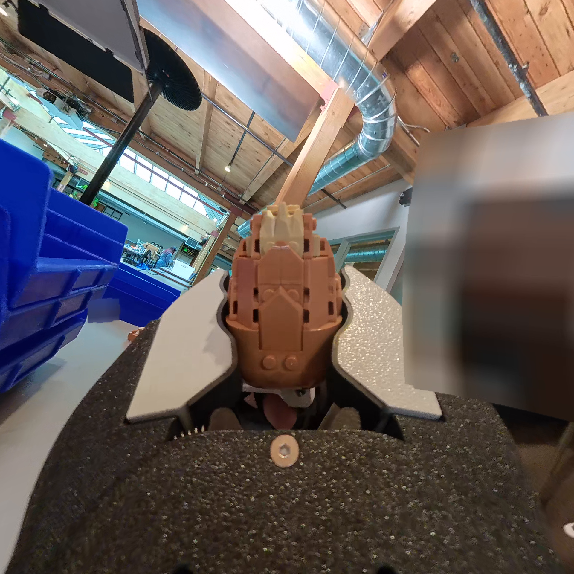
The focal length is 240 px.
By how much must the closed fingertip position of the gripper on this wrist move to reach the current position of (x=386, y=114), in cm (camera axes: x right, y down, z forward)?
(73.2, -125.2, 162.1)

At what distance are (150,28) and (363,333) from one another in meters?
4.240

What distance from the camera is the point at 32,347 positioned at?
0.642 feet

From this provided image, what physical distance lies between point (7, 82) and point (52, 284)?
801.1 cm

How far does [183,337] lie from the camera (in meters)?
0.082

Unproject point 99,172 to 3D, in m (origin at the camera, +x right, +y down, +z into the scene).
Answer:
(-0.956, -0.583, 1.227)

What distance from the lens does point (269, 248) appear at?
92 mm

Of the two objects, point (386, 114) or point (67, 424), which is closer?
point (67, 424)

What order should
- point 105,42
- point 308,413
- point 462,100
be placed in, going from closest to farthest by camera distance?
1. point 308,413
2. point 105,42
3. point 462,100

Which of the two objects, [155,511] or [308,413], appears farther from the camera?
[308,413]

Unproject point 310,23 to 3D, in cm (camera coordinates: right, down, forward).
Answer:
(14.4, -159.4, 145.5)

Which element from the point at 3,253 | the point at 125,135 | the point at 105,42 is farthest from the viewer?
the point at 125,135

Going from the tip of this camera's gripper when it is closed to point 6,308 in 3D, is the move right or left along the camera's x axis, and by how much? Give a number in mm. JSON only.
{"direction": "left", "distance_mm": 146}

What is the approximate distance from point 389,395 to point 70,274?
0.223 meters

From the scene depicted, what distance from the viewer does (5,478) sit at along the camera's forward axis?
148 millimetres

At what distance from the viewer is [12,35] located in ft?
13.538

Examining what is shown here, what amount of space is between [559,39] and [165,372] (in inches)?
112.48

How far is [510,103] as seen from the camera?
197.6cm

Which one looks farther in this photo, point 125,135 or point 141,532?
point 125,135

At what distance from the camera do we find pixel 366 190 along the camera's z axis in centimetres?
359.5

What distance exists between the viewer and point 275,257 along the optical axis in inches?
3.41

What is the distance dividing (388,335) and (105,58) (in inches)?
32.82

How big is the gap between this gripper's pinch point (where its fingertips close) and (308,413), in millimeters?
232

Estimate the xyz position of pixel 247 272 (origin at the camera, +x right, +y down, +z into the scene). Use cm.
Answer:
(-1.5, -0.5, 9.0)

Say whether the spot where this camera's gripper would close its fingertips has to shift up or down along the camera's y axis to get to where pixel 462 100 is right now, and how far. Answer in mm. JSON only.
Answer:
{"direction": "up", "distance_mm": 1640}

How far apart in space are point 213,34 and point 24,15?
5.807 feet

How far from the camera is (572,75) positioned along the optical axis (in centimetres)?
164.8
